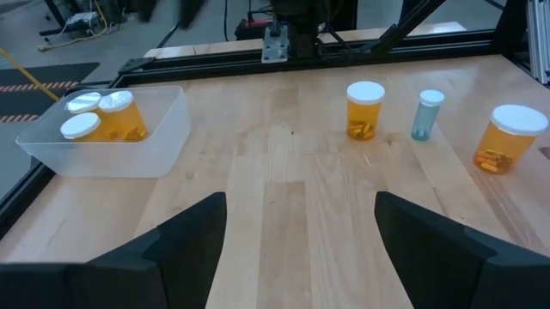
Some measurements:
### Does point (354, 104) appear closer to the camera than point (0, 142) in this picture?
Yep

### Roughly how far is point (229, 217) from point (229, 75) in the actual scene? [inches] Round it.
13 inches

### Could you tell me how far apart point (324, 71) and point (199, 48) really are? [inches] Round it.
12 inches

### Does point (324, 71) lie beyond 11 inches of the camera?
Yep

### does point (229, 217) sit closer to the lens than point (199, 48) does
Yep

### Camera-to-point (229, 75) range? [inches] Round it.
21 inches

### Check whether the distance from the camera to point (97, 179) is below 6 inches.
Nope

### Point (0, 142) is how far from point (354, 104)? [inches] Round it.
104 inches

